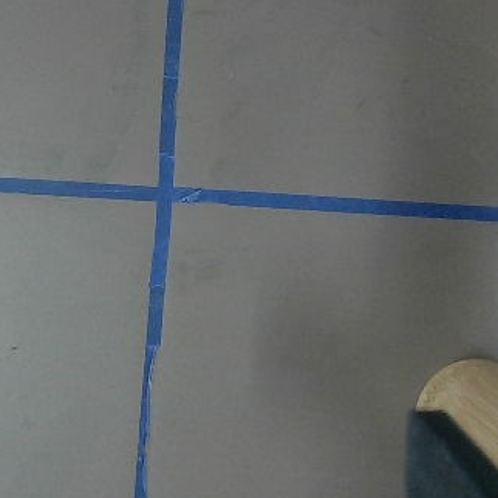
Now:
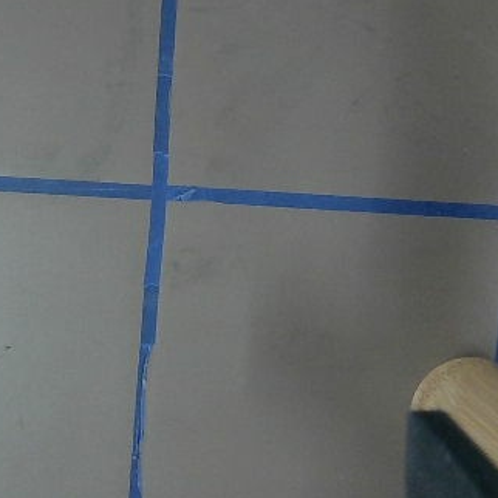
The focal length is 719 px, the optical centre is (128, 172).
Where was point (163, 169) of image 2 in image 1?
[168, 170]
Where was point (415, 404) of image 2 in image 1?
[420, 406]
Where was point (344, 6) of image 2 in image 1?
[349, 9]
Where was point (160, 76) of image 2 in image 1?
[166, 78]
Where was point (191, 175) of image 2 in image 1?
[196, 177]
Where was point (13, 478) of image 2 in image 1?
[18, 479]
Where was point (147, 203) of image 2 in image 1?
[153, 204]
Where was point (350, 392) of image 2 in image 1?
[355, 393]
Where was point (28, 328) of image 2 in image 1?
[34, 329]
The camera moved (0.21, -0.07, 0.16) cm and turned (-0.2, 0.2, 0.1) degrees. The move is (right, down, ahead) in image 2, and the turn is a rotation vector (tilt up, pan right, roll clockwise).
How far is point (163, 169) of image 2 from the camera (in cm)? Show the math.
Same point in image 1: (168, 170)
Lens distortion: small
Without the rotation = (168, 170) rotated by (0.2, -0.2, -0.1) degrees = (165, 167)
Shift in x = 165 − 163 = 2 px, too small to triangulate
Estimated depth ≈ 46.9 cm
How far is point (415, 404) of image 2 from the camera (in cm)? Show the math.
Same point in image 1: (420, 406)
Lens distortion: small
Without the rotation = (420, 406) rotated by (0.2, -0.2, -0.1) degrees = (417, 402)
Shift in x = 417 − 415 = 2 px, too small to triangulate
Estimated depth ≈ 47.9 cm
